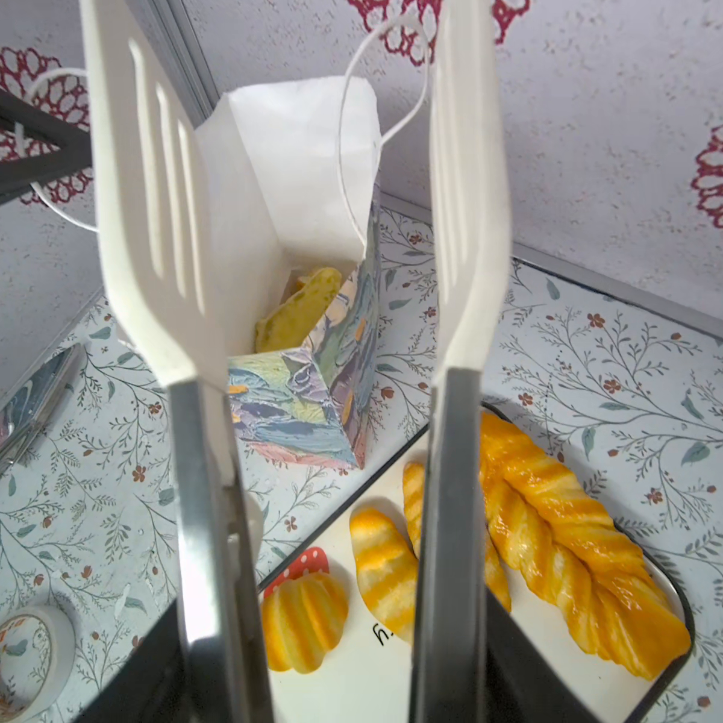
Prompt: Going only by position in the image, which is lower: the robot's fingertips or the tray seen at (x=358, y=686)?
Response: The tray seen at (x=358, y=686) is lower in the image.

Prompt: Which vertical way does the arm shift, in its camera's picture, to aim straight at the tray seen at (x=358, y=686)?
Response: Down, in its own frame.

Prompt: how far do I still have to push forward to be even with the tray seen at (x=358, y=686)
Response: Looks like 5 inches.

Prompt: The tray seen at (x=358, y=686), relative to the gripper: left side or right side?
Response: Should be right.

